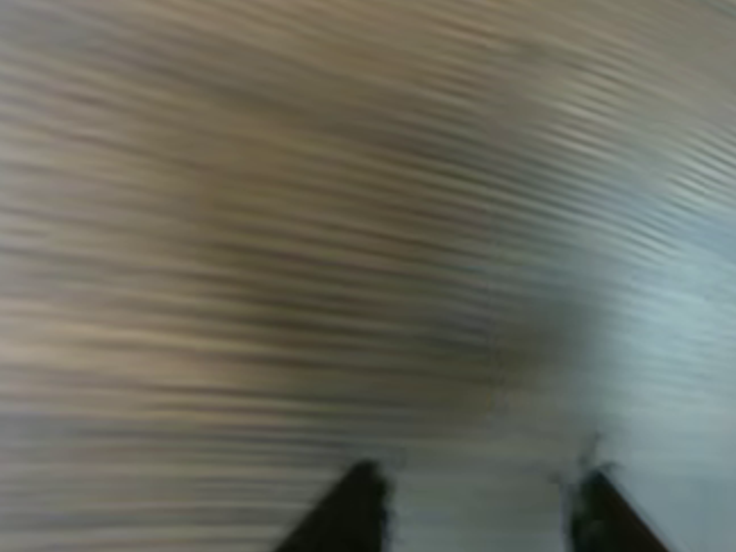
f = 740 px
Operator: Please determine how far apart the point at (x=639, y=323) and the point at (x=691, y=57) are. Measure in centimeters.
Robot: They're about 5.8 centimeters apart.
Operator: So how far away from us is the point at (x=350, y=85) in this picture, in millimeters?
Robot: I'd estimate 122 millimeters.
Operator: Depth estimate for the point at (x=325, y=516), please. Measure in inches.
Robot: It's roughly 3.1 inches from the lens.
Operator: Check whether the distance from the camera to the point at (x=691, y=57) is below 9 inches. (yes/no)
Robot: yes
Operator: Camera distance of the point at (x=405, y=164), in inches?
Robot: That's 5.0 inches.
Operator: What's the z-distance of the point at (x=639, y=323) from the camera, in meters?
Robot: Approximately 0.155 meters.
